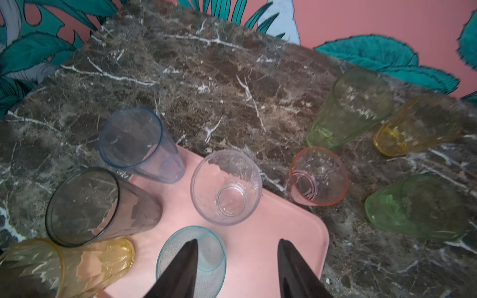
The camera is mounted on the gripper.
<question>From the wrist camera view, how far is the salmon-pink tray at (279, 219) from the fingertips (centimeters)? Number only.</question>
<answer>23.9</answer>
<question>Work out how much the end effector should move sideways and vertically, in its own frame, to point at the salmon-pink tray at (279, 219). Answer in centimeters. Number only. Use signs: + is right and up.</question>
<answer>(8.2, -15.4)</answer>
